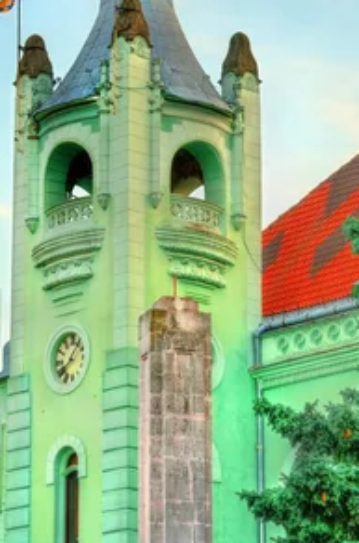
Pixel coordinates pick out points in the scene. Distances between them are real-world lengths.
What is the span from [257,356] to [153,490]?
11.1 m

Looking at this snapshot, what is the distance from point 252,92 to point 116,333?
642 cm

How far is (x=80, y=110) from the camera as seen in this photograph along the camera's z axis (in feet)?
124

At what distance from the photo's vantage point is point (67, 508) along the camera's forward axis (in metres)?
36.7

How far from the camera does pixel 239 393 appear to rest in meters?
36.8

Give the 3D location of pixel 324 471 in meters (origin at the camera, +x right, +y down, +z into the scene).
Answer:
(1.66, 2.29, 22.04)

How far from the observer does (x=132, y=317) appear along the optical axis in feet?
118

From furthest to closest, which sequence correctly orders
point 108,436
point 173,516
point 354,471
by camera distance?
1. point 108,436
2. point 173,516
3. point 354,471

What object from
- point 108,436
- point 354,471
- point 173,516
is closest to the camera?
point 354,471

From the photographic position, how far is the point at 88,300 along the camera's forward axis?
36.9 metres

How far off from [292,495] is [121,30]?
1685cm

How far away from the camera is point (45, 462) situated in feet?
121

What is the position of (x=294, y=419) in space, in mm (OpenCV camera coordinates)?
(1401, 1796, 23318)

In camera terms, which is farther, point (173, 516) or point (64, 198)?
point (64, 198)

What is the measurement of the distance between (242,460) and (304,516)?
13.8 m

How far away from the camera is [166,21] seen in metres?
39.4

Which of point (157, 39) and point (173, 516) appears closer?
point (173, 516)

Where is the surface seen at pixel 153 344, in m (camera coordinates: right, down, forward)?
(-0.36, 1.02, 26.69)

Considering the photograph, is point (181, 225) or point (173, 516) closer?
point (173, 516)

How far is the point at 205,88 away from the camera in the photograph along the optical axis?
3861 cm

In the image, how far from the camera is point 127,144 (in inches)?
1443

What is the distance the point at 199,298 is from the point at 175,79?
14.8 ft

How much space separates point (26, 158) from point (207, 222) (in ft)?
13.5
